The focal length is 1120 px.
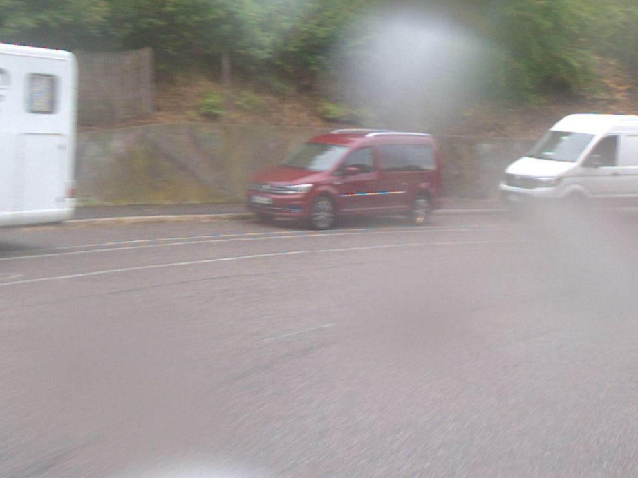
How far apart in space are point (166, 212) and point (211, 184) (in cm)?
328

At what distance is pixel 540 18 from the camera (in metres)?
30.6

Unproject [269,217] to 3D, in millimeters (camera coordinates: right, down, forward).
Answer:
(-1017, -412, 22871)

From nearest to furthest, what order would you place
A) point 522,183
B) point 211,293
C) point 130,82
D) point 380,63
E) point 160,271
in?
point 211,293, point 160,271, point 130,82, point 522,183, point 380,63

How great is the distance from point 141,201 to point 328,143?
426 cm

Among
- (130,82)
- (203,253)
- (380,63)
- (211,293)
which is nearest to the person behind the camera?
(211,293)

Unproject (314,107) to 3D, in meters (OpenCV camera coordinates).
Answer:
(-0.11, -3.20, 28.34)

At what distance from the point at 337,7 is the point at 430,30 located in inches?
113

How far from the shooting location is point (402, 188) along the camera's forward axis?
23.3 m

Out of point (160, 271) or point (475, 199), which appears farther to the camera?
point (475, 199)

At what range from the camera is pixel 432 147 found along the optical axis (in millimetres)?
24223

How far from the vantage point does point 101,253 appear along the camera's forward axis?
53.5 feet

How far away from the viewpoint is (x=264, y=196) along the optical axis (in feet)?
71.4

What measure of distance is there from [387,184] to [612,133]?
6813mm

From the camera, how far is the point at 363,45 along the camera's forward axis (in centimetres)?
3193

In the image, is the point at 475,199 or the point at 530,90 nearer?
the point at 475,199

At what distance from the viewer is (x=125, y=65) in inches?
951

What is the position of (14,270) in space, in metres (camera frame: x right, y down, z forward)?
(-3.86, 0.37, 14.21)

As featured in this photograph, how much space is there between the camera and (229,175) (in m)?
25.7

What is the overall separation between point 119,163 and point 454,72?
12.8 metres

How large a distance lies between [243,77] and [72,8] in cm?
594

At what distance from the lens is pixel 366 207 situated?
73.9ft

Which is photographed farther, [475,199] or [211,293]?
[475,199]
